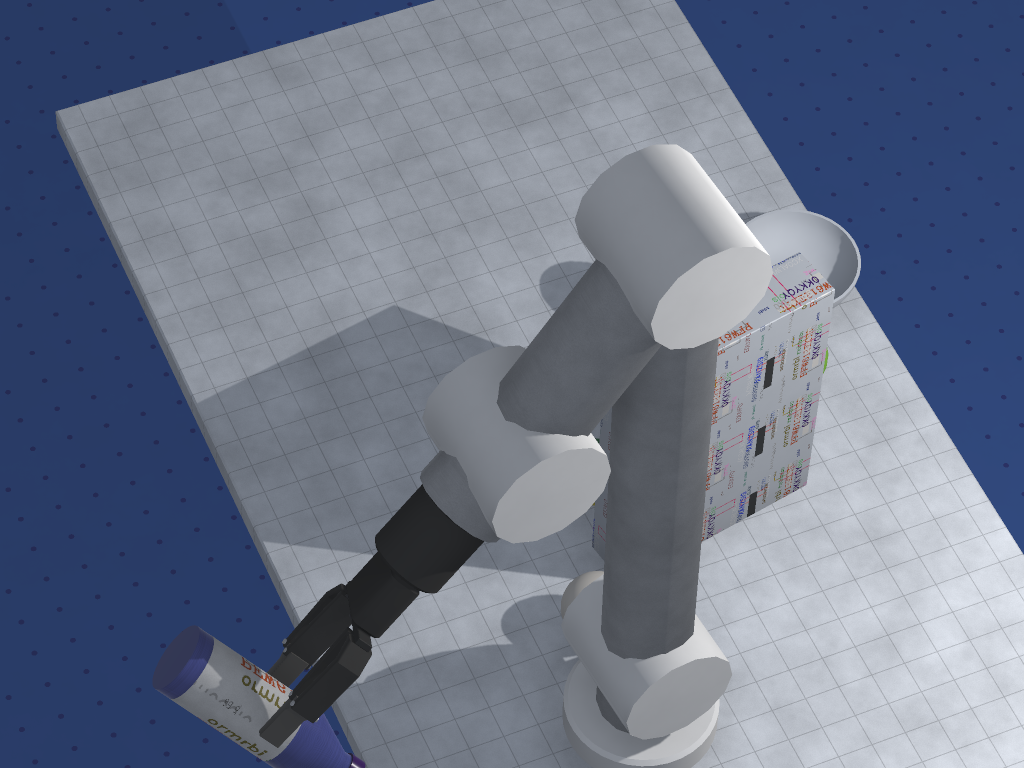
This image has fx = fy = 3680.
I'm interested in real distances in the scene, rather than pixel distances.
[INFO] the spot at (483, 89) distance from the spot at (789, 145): 102 centimeters.
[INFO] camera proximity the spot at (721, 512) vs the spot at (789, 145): The spot at (721, 512).
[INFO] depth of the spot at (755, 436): 336 centimeters.
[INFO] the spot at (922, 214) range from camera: 467 centimeters.
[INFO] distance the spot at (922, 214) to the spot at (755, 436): 136 centimeters.
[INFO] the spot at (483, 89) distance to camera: 380 centimeters.
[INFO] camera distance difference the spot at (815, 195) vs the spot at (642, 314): 192 centimeters.
